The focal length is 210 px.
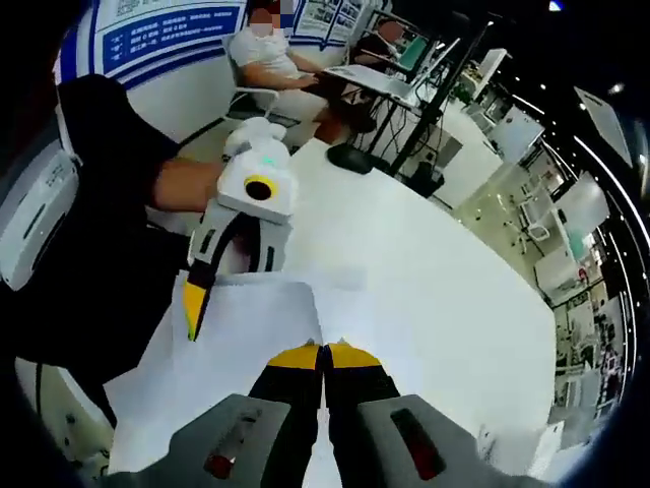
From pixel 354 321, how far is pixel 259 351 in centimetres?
13.1

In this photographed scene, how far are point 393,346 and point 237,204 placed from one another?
0.873 feet

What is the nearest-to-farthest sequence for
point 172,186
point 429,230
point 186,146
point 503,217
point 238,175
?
point 238,175 < point 172,186 < point 429,230 < point 186,146 < point 503,217

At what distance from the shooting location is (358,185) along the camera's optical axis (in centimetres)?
40.6

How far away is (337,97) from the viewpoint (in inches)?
40.91

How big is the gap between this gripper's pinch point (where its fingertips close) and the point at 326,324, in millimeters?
139

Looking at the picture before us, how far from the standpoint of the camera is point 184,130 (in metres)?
1.29

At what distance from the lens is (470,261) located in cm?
41.0

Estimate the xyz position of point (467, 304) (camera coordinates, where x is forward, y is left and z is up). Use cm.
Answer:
(34.6, -28.6, -11.3)

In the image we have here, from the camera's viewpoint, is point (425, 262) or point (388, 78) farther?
point (388, 78)

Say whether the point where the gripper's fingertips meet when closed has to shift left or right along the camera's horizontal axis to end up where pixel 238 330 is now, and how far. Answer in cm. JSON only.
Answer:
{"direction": "left", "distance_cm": 10.3}

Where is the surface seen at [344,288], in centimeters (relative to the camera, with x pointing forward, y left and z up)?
(29.2, -2.9, -5.6)

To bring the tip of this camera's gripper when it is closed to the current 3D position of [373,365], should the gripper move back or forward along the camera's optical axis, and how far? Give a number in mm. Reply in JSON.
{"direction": "back", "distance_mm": 46}

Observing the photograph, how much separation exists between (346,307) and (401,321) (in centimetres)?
9.0

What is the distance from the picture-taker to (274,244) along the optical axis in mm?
210

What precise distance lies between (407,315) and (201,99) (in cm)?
198.8

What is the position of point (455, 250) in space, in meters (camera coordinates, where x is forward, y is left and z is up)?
(0.408, -0.289, -0.006)

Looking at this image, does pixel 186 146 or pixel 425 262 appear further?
pixel 186 146

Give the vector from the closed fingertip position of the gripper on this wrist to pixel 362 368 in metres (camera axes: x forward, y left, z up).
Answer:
(-0.048, -0.005, 0.004)

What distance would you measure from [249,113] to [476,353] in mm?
1491

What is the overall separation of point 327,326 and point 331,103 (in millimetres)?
1221

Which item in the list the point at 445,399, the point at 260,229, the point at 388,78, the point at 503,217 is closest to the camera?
the point at 260,229

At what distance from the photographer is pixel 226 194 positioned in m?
0.18

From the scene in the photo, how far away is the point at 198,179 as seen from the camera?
0.970ft

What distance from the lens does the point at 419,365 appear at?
10.29 inches

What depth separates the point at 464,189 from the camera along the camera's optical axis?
1609 millimetres
